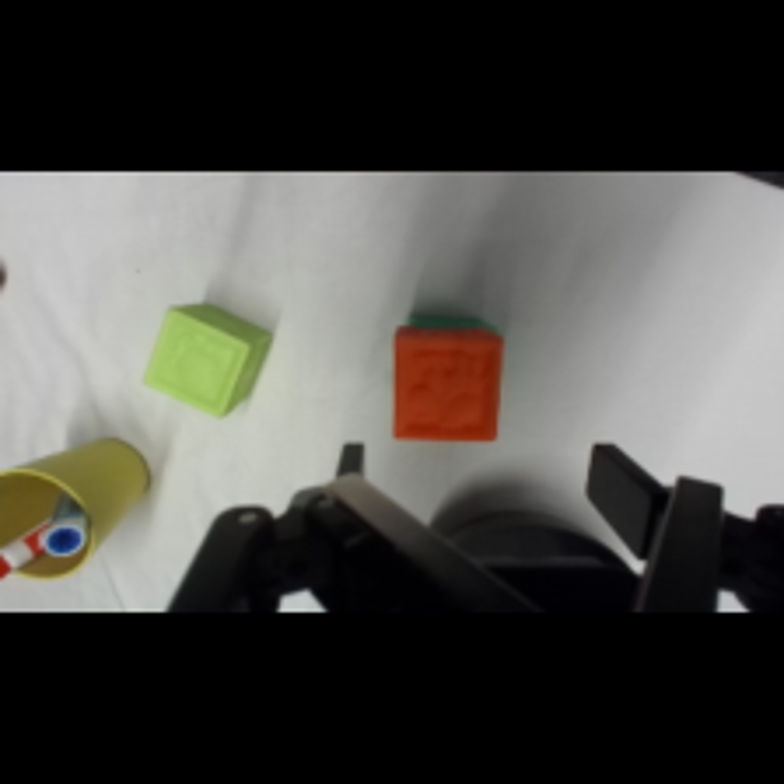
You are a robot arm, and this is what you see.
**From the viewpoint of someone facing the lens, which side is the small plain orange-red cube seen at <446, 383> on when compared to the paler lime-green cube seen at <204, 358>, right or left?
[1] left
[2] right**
[1]

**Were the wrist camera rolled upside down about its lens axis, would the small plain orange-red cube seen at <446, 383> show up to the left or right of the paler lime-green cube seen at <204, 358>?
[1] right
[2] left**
[2]

